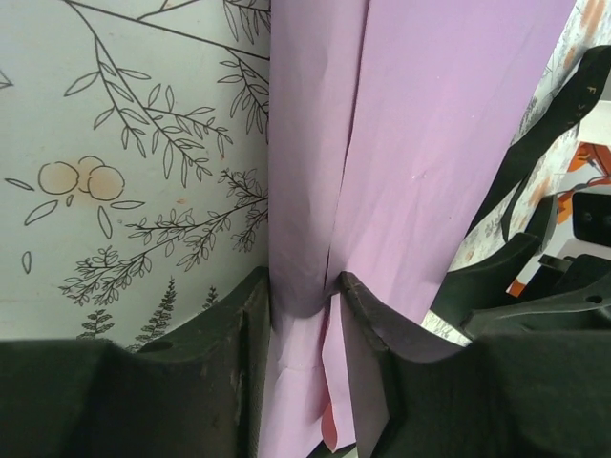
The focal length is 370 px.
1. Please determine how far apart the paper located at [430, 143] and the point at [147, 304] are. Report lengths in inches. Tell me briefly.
About 5.5 inches.
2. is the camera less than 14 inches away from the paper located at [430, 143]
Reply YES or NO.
YES
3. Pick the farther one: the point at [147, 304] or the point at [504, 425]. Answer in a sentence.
That's the point at [147, 304].
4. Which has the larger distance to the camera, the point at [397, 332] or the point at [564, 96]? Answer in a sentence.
The point at [564, 96] is farther.
